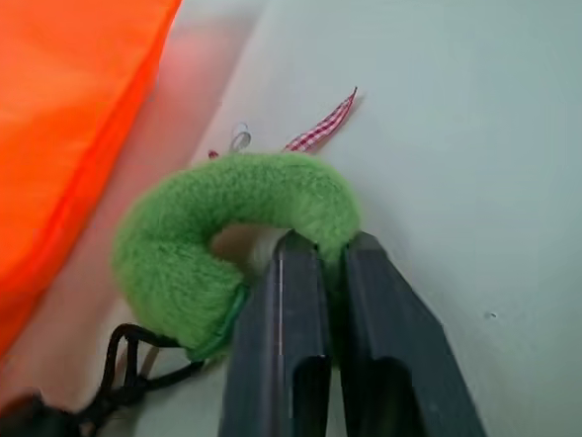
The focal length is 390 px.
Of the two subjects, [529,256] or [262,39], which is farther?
[262,39]

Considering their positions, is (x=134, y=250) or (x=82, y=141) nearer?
(x=134, y=250)

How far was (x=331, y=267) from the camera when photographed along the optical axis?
0.258ft

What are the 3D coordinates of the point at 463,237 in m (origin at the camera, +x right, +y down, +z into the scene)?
(0.044, 0.005, 0.101)

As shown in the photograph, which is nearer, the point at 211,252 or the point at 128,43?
the point at 211,252

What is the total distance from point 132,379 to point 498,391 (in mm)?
84

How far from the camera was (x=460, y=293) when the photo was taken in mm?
94

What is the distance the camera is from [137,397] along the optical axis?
3.68 inches

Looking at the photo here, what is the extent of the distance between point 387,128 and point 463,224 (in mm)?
39

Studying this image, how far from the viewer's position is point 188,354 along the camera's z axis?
85mm

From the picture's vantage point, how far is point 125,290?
0.274 ft

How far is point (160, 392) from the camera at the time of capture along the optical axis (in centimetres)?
9.4

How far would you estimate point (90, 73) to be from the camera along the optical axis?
0.130 meters

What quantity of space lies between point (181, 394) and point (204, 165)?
5.5 cm

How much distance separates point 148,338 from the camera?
96 millimetres

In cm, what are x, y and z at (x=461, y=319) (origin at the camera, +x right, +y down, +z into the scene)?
(3.9, 2.3, 9.1)
